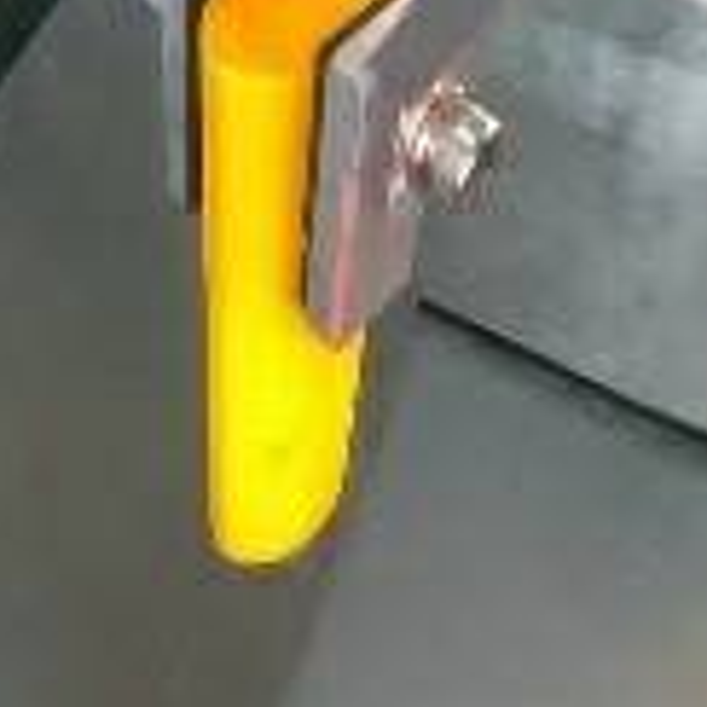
What's the range from the camera to the point at <159, 130>? In inches, please. Answer in a sentence.

The depth is 14.0 in.

Compared with the point at <391, 646>, is the point at <275, 252> closer to the camera?

Yes

How distant is the point at <159, 199> from the point at <472, 310>? In inches, please. Answer in a sentence.

My estimate is 7.4 in.

I'd like to know which is nearer the camera: the point at <472, 310> or the point at <84, 20>. Answer in a sentence.

It's the point at <84, 20>.

